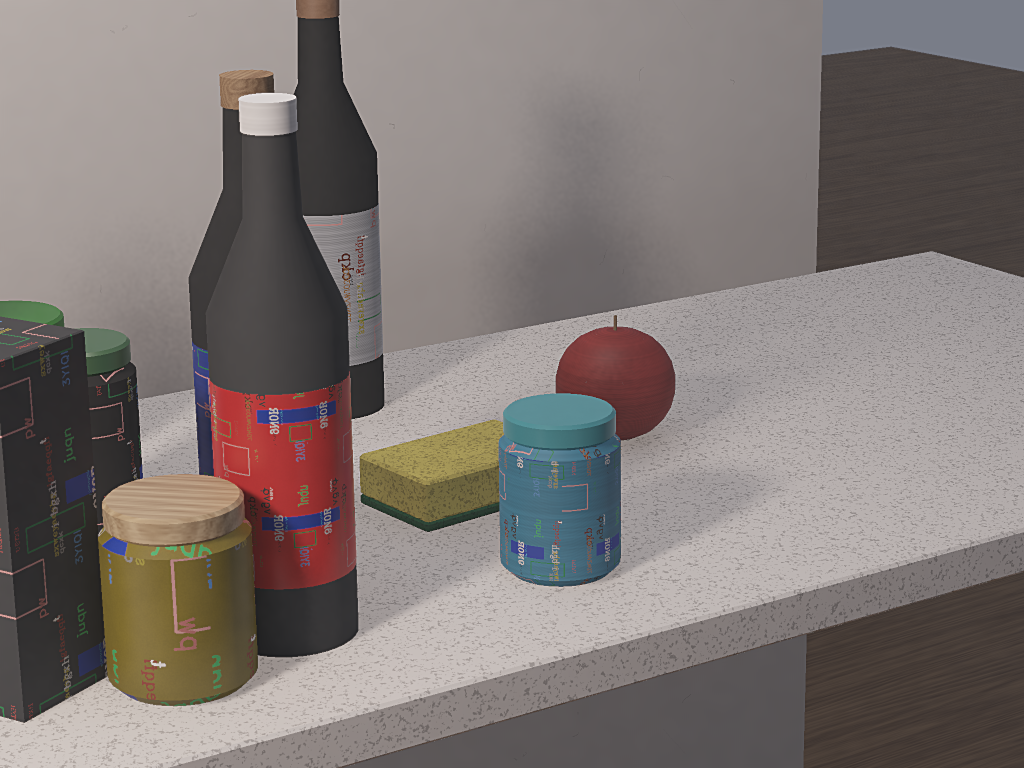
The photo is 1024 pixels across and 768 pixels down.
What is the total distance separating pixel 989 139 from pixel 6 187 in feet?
15.09

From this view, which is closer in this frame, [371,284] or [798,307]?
[371,284]

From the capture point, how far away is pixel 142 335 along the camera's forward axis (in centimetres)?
192.1

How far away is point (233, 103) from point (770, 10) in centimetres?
100.0

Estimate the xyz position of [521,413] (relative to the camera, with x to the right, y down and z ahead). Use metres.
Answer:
(0.006, 0.017, 1.367)

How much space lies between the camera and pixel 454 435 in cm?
154.0

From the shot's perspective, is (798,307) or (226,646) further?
(798,307)

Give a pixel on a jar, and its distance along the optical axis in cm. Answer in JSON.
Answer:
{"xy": [178, 589], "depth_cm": 119.9}

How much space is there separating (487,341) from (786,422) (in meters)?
0.30

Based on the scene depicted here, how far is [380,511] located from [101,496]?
0.18 meters

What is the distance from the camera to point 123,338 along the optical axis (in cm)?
144.5

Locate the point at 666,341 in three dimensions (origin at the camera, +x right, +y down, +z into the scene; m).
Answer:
(0.123, -0.034, 1.865)

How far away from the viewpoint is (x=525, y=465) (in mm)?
1353

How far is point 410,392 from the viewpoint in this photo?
174.4 cm

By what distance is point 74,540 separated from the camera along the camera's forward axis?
122.0 cm

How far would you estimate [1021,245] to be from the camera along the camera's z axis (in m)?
5.01

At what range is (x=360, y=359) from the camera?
5.496 ft
